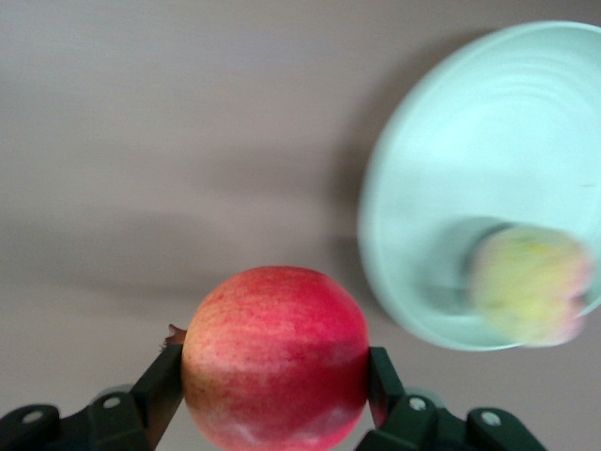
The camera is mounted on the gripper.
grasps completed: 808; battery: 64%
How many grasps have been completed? 808 grasps
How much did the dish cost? The photo can't tell me what the dish cost.
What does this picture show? A black gripper holds a round red fruit near a pale turquoise dish with a blurry yellow-green and pink object in it.
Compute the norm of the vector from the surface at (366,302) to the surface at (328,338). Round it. 6 inches.
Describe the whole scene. Two black gripper fingers hold a round red fruit at the bottom of the view, above a plain greyish surface. On the right is a light turquoise dish with a blurred yellow-green and pink object inside it. Soft shadows fall across the surface.
